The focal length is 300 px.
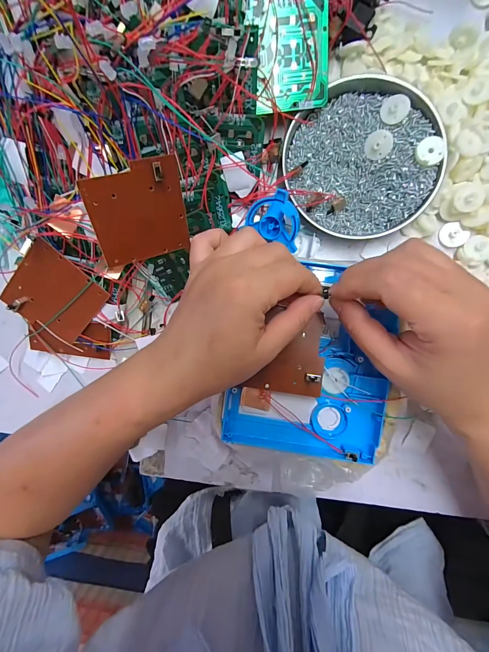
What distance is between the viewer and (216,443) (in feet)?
0.989

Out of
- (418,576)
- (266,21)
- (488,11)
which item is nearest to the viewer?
(266,21)

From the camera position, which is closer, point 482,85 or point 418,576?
point 482,85

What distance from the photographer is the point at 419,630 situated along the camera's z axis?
205mm

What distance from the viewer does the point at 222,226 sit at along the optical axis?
0.920 ft

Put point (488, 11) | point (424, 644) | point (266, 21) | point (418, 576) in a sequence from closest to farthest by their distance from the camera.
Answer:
point (424, 644), point (266, 21), point (488, 11), point (418, 576)

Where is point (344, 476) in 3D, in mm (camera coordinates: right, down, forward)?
(86, 130, 260)

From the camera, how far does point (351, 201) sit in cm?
28.3

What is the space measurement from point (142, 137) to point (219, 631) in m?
0.336

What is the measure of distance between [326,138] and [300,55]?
0.215 feet

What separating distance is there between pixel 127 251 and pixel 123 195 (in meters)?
0.045

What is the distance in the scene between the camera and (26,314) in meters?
0.273

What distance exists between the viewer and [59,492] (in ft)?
0.721

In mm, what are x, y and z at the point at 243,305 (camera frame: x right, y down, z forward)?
(0, -12, 178)

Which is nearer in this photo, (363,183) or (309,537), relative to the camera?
(309,537)

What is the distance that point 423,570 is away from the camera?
12.79 inches

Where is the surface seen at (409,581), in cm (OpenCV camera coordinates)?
(16.9, 26.2, 30.8)

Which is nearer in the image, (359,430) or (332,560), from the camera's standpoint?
(332,560)

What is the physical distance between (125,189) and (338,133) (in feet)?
0.655

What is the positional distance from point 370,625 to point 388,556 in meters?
0.143

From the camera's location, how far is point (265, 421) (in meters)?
0.272

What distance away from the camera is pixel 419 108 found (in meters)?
0.263

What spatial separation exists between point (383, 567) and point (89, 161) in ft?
1.499
